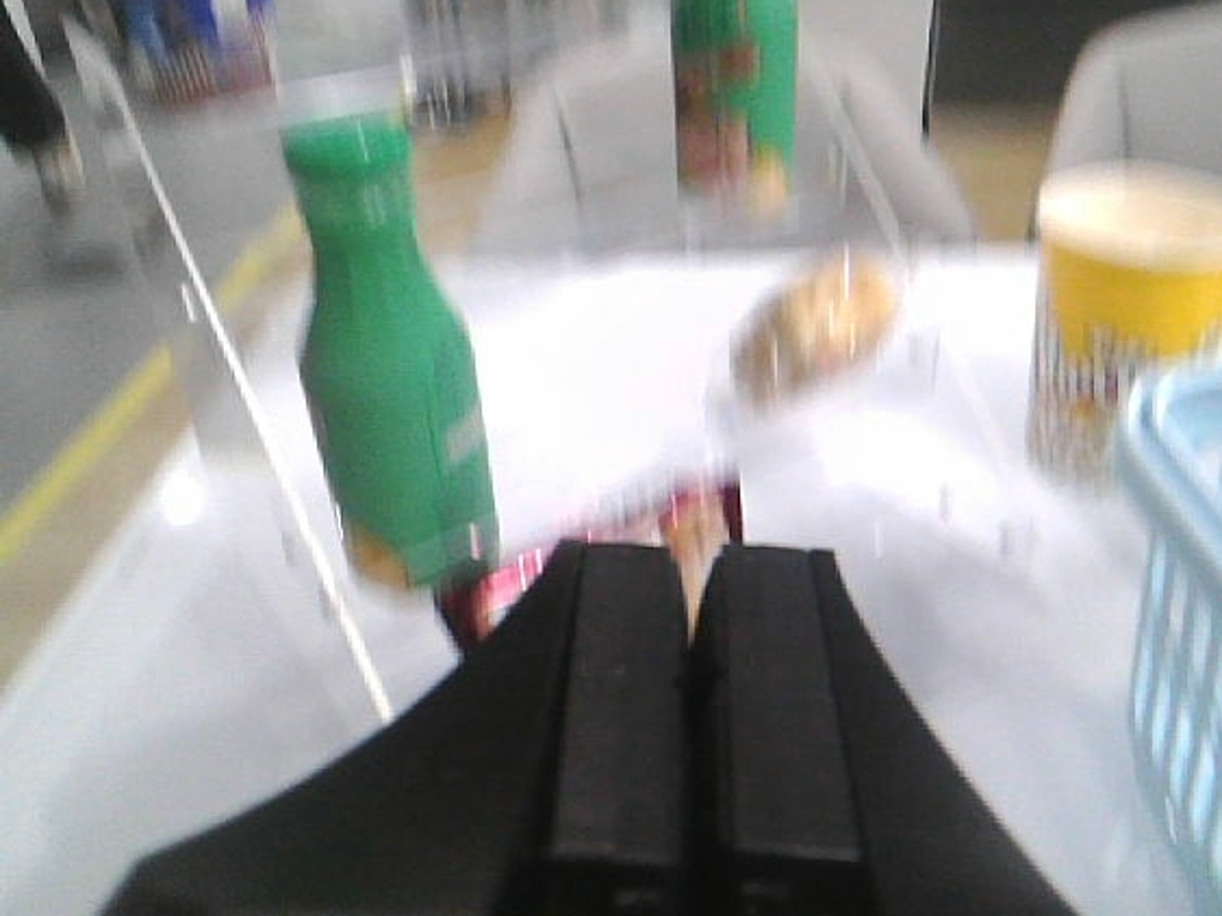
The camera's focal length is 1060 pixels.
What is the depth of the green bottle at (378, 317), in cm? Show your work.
True span ≈ 18.9 cm
Opposite edges: (345, 117), (423, 584)
Span in pixels = sqrt((423 - 345)^2 + (584 - 117)^2) = 473 px
Depth = focal length * true span / span in pixels = 1060 * 18.9 / 473 = 42.4 cm
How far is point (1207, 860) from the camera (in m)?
0.421
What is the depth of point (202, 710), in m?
0.538
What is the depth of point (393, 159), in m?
0.365
